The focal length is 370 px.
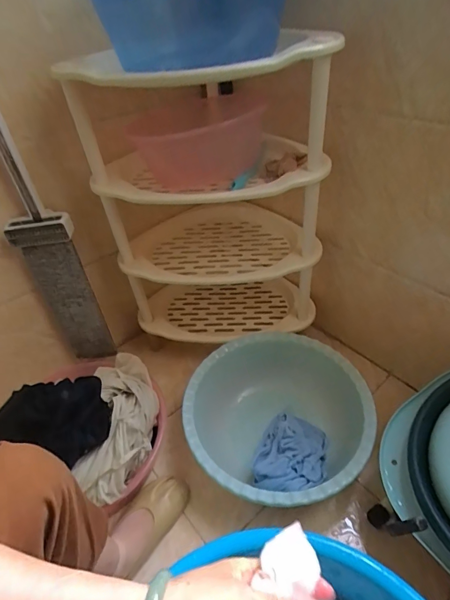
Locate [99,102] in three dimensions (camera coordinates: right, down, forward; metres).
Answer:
(-0.212, -0.333, 0.621)

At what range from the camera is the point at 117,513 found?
2.387 feet

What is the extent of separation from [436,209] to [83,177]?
685mm

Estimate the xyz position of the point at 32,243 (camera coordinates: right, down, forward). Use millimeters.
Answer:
(-378, -111, 721)

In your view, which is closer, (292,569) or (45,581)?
(45,581)

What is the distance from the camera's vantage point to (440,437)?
0.58 m

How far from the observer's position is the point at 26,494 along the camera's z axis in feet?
1.06

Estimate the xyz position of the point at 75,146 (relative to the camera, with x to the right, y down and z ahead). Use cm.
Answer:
(-28.9, -29.6, 71.0)

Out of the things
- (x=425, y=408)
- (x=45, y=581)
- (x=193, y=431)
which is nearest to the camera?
(x=45, y=581)

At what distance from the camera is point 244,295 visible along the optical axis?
1062mm

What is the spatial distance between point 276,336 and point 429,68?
0.58 m

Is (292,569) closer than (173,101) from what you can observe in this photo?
Yes

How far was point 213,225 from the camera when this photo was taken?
3.218 ft

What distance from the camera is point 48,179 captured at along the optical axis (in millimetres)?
752

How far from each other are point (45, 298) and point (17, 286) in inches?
2.51

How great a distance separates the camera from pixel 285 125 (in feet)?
2.69

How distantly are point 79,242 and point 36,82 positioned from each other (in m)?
0.38

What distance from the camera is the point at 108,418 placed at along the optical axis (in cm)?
65.3

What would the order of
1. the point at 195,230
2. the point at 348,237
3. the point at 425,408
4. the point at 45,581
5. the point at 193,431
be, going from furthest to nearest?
1. the point at 195,230
2. the point at 348,237
3. the point at 193,431
4. the point at 425,408
5. the point at 45,581

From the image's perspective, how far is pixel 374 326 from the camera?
2.950ft

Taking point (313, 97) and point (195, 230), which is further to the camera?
point (195, 230)

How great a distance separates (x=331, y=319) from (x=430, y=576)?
0.56 m

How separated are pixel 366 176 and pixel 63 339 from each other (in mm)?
782
